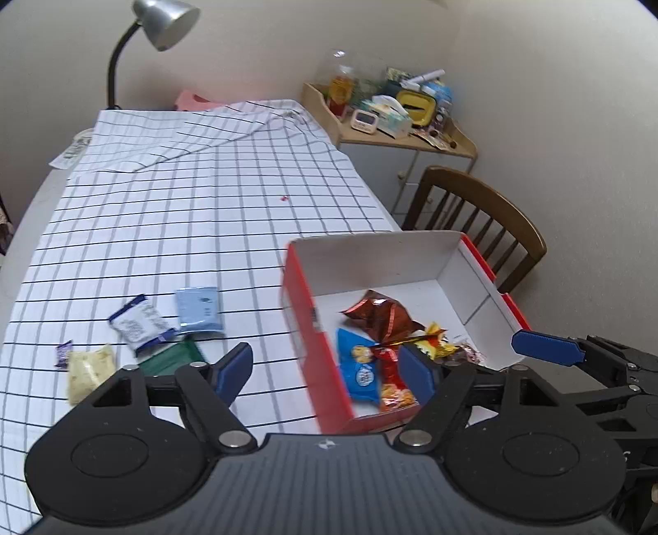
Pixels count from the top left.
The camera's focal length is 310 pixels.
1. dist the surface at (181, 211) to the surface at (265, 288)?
Looks like 23.4cm.
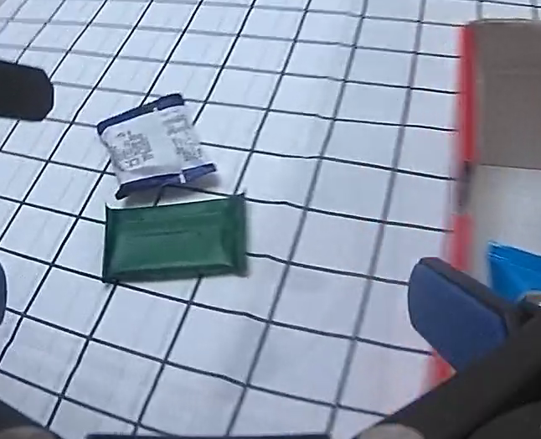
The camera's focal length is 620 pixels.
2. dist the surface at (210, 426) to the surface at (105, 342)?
Looks like 8.0cm.
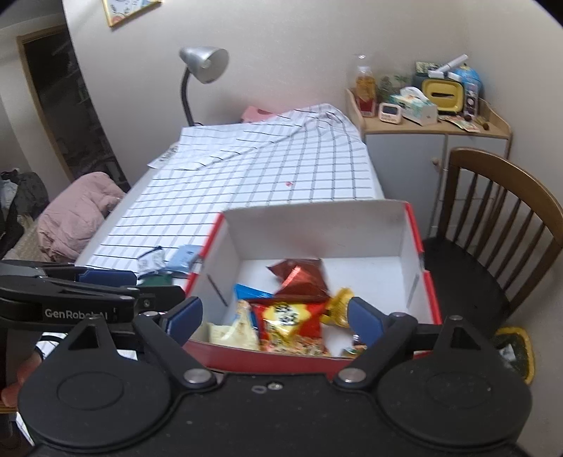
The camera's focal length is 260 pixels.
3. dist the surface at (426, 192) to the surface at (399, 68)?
Looks like 53.6cm.
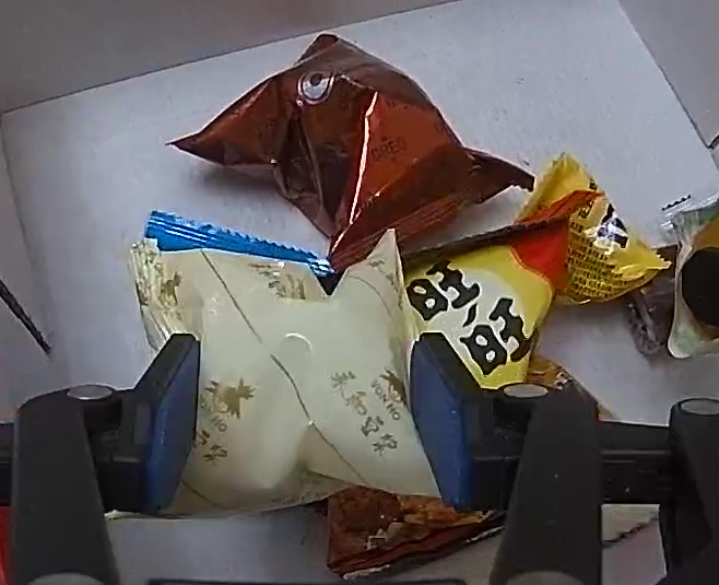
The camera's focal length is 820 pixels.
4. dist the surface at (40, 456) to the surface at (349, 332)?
Looks like 7.7cm.
